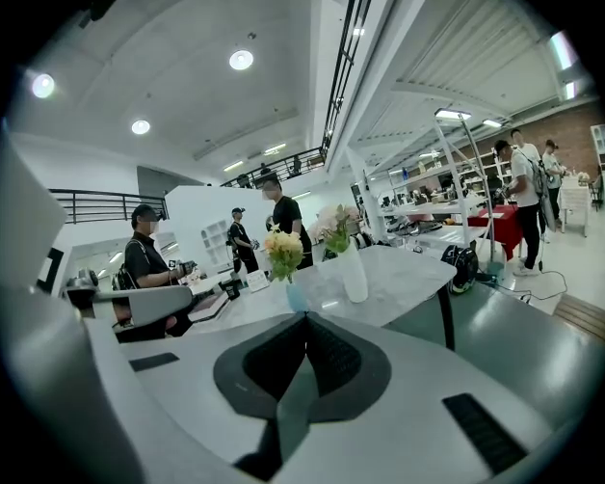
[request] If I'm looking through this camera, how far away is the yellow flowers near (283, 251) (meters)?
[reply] 0.471 meters
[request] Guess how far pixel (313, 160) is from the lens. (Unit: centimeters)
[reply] 531.8 centimeters
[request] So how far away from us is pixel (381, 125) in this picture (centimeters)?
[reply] 250.5 centimeters
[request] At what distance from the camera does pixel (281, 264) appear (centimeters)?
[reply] 46.0 centimeters
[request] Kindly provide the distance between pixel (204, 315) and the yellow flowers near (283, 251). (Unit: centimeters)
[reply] 53.6 centimeters
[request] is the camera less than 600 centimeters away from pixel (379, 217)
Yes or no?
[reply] yes
